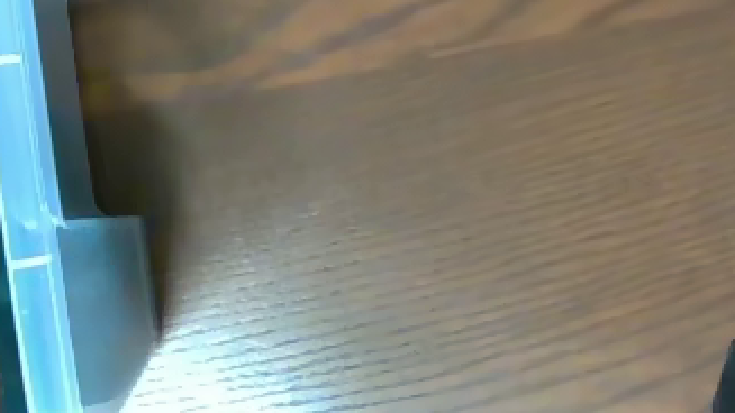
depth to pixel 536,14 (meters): 0.31
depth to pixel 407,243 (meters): 0.32
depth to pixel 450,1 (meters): 0.31
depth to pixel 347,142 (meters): 0.31
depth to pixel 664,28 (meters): 0.31
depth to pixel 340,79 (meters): 0.31
